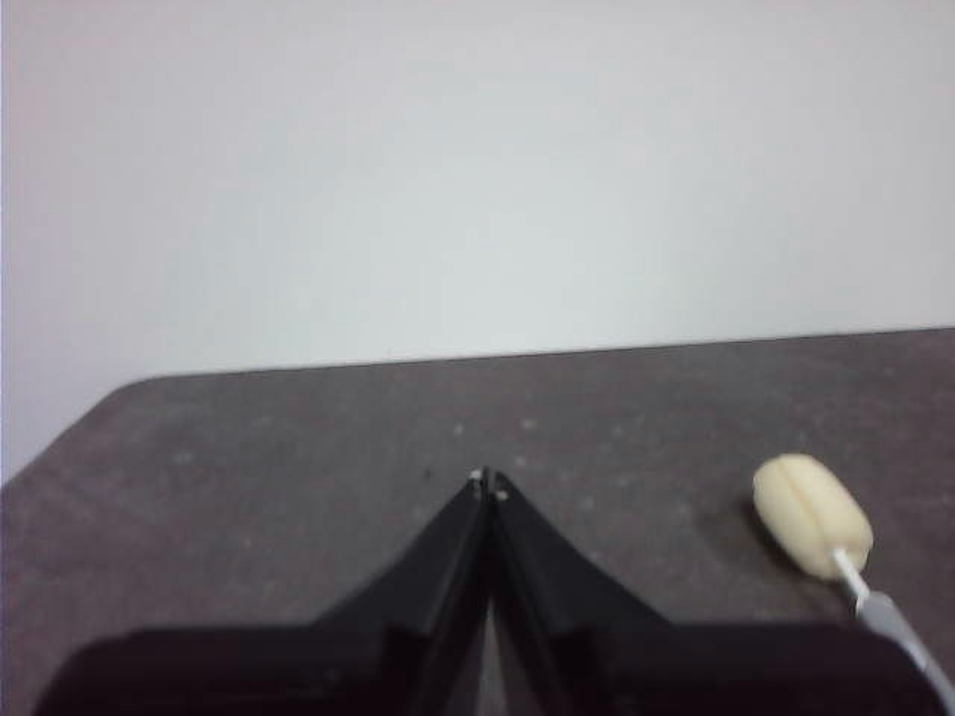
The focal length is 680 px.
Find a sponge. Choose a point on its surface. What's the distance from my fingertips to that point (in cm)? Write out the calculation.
Where the fingertips would meet: pixel (488, 495), depth ~ 13.3 cm
Sponge: pixel (811, 513), depth ~ 39.6 cm
Ahead = object depth - fingertip depth = 39.6 - 13.3 = 26.3 cm
Right of the fingertips ~ 18.7 cm
Down from the fingertips ~ 6.3 cm
Distance = sqrt(ahead**2 + right**2 + down**2) = sqrt(26.3**2 + 18.7**2 + 6.3**2) = 32.9 cm
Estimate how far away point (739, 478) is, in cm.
52.0
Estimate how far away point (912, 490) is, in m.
0.497
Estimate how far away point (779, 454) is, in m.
0.553
